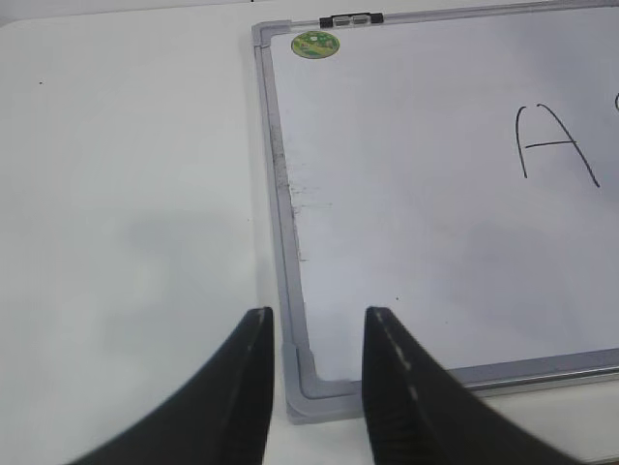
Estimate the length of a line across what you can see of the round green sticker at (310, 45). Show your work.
Actual size ≈ 5.3 cm
Opposite edges: (292, 45), (338, 45)
Size in pixels = 338 − 292 = 46 px
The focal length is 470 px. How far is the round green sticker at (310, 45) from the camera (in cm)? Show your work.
Distance = focal length × actual size ÷ size in pixels = 470 × 5.3 ÷ 46 = 54.2 cm
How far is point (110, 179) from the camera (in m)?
0.43
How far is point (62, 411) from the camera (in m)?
0.30
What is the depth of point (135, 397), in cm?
30.9
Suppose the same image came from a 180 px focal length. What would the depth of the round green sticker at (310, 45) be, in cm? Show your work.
Distance = focal length × actual size ÷ size in pixels = 180 × 5.3 ÷ 46 = 20.7 cm
